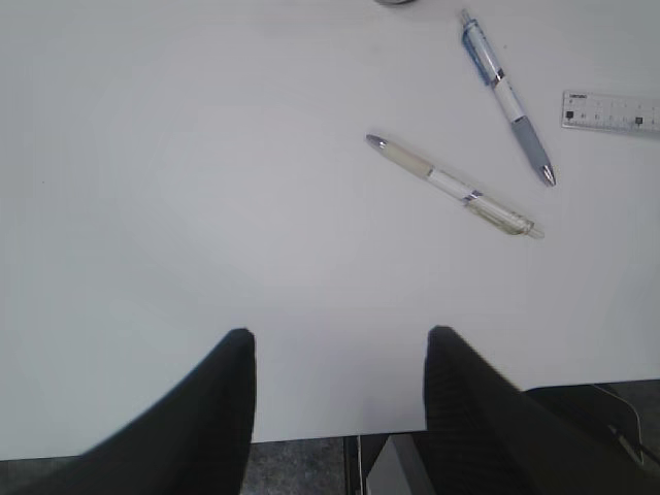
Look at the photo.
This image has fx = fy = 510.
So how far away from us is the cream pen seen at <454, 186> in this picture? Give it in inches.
Relative to the camera, the cream pen seen at <454, 186> sits at a depth of 14.6 in.
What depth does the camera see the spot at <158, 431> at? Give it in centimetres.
The spot at <158, 431> appears at a camera distance of 7.7 cm.
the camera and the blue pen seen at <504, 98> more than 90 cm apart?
No
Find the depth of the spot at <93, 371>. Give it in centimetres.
Looking through the camera, the spot at <93, 371> is about 36.4 cm away.
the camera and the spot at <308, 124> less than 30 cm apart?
No
